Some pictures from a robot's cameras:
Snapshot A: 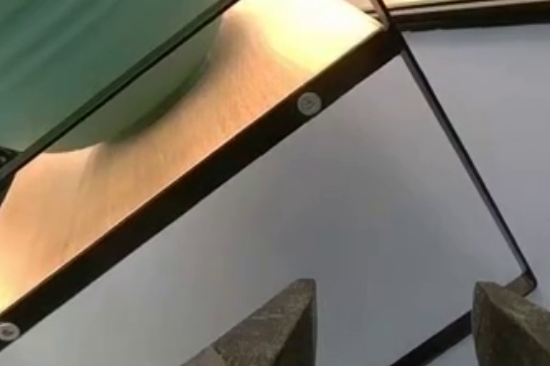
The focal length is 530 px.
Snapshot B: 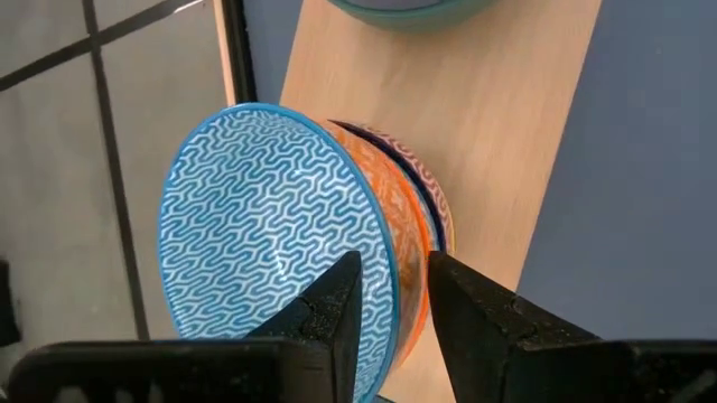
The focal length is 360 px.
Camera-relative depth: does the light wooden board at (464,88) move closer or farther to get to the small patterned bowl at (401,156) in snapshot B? closer
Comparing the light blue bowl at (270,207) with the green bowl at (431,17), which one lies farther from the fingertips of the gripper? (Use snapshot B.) the green bowl
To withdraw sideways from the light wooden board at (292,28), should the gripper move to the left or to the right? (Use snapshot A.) right
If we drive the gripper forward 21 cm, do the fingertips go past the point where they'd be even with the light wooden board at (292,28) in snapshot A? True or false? true
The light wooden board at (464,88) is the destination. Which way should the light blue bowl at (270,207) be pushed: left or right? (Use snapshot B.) right
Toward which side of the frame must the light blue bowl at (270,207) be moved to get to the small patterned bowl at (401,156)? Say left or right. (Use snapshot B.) right
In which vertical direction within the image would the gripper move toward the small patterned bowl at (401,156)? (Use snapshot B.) up
